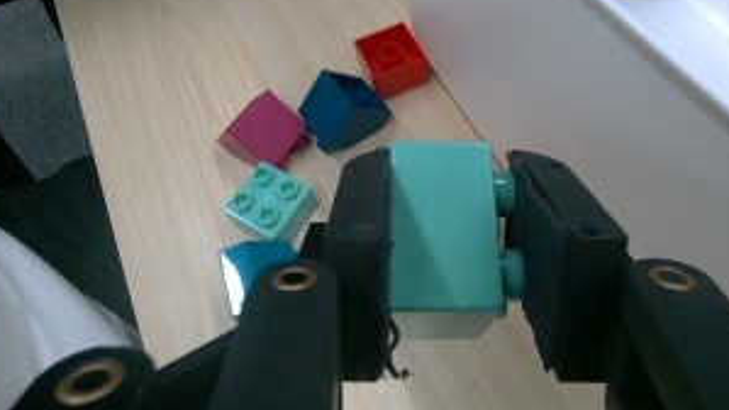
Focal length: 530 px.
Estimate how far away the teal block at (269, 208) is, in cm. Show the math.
Actual size ~ 3.2 cm
Opposite edges: (251, 232), (294, 179)
Size in pixels = sqrt((294 - 251)**2 + (232 - 179)**2) = 68 px
Distance = focal length * actual size / size in pixels = 530 * 3.2 / 68 = 24.9 cm
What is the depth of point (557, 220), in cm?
7.9
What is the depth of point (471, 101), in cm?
26.0
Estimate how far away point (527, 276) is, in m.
0.089
